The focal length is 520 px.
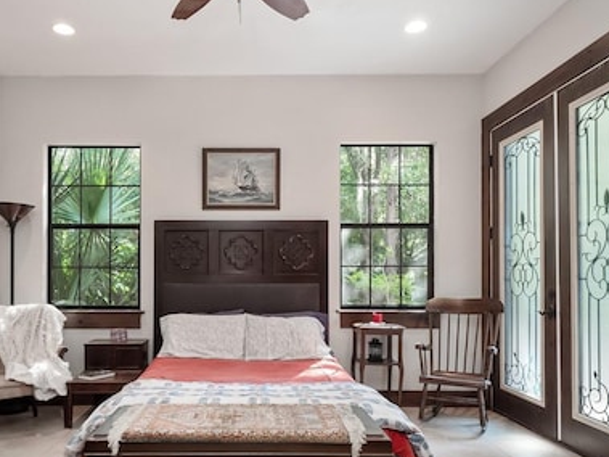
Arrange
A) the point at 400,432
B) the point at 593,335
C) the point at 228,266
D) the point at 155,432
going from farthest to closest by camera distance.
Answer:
1. the point at 228,266
2. the point at 593,335
3. the point at 400,432
4. the point at 155,432

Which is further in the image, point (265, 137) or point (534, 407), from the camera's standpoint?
point (265, 137)

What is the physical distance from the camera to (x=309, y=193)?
5011mm

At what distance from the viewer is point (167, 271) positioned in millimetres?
4772

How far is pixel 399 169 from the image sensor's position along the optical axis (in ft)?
17.2

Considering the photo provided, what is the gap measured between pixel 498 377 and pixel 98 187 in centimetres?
413

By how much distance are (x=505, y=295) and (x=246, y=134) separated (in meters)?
2.77

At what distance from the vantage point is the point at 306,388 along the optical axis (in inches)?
121

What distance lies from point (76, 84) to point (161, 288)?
2127 mm

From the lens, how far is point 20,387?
3.61 meters

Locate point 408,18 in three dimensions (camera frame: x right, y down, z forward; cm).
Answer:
(74, -152, 406)

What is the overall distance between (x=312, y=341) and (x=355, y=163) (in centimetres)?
187

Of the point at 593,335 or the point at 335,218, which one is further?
the point at 335,218

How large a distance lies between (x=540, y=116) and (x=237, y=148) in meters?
2.52

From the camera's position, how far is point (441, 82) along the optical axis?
206 inches

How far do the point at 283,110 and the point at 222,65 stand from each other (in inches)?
27.8

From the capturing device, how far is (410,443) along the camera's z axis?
2575 millimetres

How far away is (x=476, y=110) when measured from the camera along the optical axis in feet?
17.2

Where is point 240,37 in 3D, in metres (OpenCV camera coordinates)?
(-0.53, -1.50, 4.22)

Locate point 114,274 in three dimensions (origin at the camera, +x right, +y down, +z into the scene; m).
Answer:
(-1.85, 0.45, 4.82)

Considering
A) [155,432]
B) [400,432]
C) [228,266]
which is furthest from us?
[228,266]

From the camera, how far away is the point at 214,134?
16.3 feet

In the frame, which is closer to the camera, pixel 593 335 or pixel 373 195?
pixel 593 335
